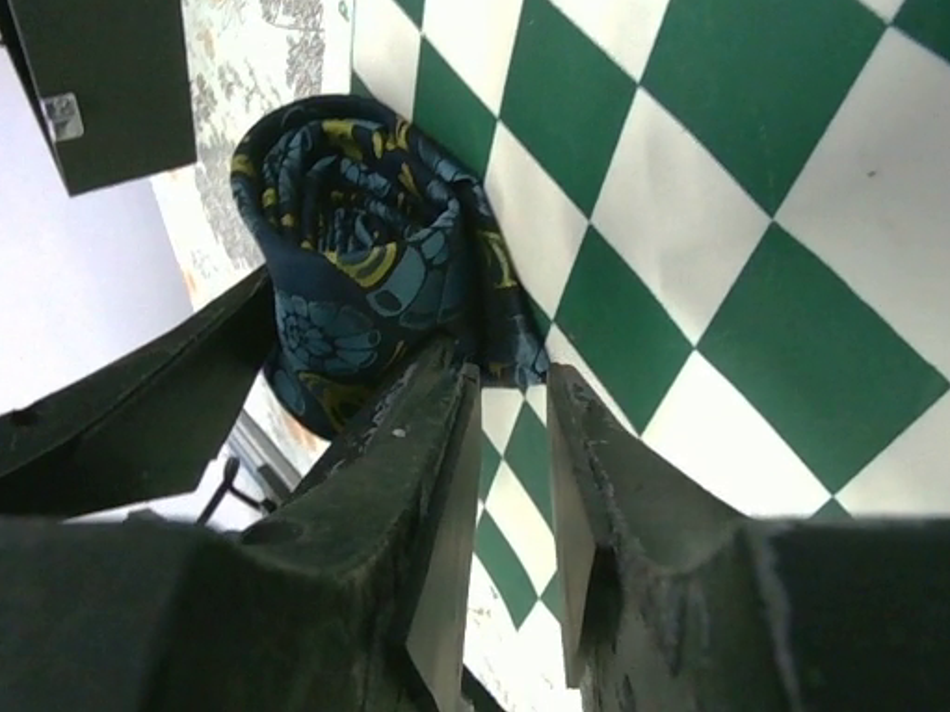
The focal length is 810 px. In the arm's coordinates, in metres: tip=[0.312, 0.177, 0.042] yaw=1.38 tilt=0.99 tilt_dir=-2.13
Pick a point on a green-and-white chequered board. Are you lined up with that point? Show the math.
Green-and-white chequered board: pixel (852, 77)
Spot straight below the gripper: (661, 307)
Offset right in the picture ≈ 0.032 m
Offset up in the picture ≈ 0.058 m
Picture right, in the arm's axes = (cos(yaw), sin(yaw)) = (cos(1.38), sin(1.38)) = (0.190, 0.982)
Picture up, in the arm's axes = (-sin(yaw), cos(yaw)) = (-0.982, 0.190)
Move = offset right * picture right + offset up * picture up = 0.032 * (0.190, 0.982) + 0.058 * (-0.982, 0.190) = (-0.051, 0.042) m
New position = tip + move = (0.312, 0.177) + (-0.051, 0.042) = (0.261, 0.219) m
Length of the move = sqrt((-0.051)^2 + 0.042^2) = 0.066 m
Lined up (within 0.02 m)? 0.066 >= 0.02, so no
